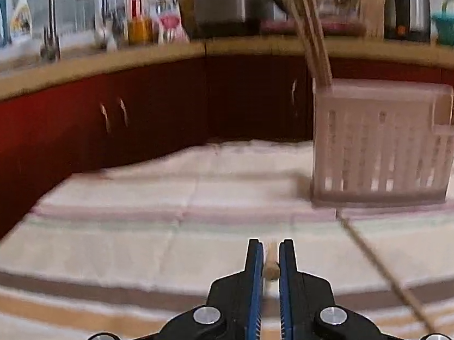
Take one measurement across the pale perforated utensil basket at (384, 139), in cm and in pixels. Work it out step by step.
Real span ~ 15.7 cm
Edge pixels: (384, 205), (388, 81)
Span in pixels = sqrt((388 - 384)**2 + (205 - 81)**2) = 124 px
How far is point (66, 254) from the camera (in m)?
0.32
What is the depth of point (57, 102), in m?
0.63
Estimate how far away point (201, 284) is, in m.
0.29
